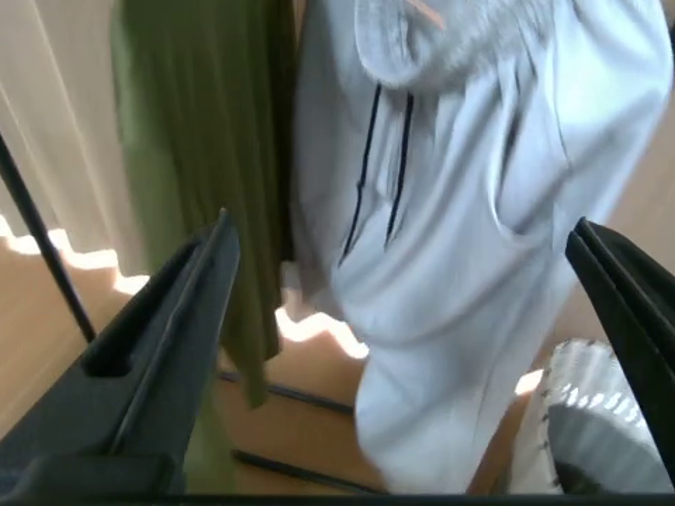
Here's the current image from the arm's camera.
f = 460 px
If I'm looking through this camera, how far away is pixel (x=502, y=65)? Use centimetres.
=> 30.5 cm from the camera.
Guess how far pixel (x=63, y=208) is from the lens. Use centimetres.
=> Pixel (x=63, y=208) sits about 96.5 cm away.
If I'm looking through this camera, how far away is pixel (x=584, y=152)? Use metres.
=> Maybe 0.272 m.
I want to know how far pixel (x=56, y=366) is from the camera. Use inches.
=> It's 39.9 in away.
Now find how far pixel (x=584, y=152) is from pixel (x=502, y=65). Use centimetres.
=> 8.4 cm or so.
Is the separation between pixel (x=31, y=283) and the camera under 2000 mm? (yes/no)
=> Yes.
